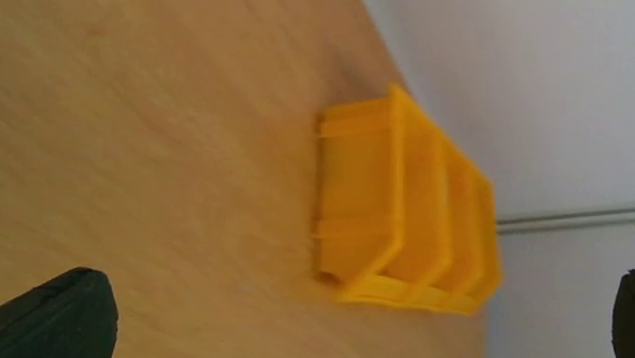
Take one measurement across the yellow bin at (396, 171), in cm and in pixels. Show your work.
Physical size ≈ 19.2 cm
Edge pixels: (406, 307), (414, 103)
Size in the image = √((414 − 406)² + (307 − 103)²) = 204 px
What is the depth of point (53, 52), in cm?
25.7
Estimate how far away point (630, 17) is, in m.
0.644
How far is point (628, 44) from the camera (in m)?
0.676
